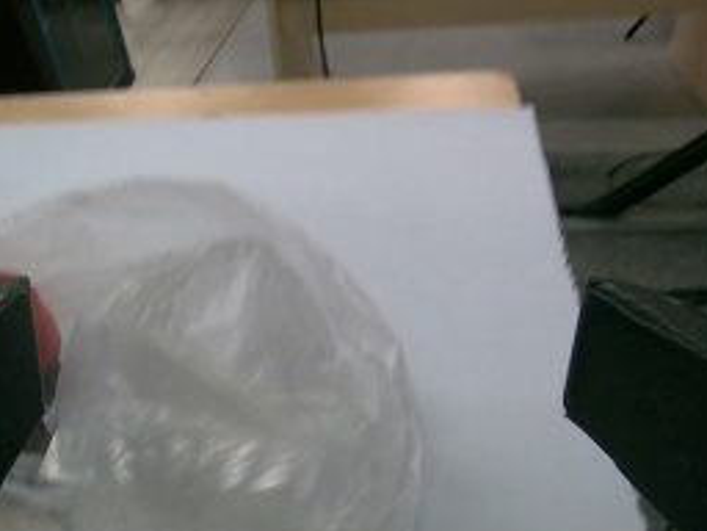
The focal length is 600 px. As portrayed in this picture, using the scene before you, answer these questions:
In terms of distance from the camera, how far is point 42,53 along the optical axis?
4.905ft

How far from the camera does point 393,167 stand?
37.9 cm

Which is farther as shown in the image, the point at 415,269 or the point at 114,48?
the point at 114,48

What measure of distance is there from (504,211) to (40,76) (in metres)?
1.523

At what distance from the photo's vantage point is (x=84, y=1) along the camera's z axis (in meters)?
1.812

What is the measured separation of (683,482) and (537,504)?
139 mm

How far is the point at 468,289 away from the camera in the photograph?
11.45 inches

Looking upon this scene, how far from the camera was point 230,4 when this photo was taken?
293.2 centimetres

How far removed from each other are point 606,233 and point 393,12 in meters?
0.709

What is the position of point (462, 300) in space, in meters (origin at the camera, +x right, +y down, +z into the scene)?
(0.049, 0.016, 0.286)

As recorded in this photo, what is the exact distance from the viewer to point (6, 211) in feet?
1.236

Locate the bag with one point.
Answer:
[238,369]

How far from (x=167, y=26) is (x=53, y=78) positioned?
134.4 centimetres

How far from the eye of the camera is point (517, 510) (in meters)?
0.205

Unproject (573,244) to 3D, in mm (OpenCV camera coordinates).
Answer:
(460, -42, 1356)

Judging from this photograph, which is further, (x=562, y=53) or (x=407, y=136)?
(x=562, y=53)

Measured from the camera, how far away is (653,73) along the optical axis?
196.6cm

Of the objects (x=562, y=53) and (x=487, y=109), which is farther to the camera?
(x=562, y=53)
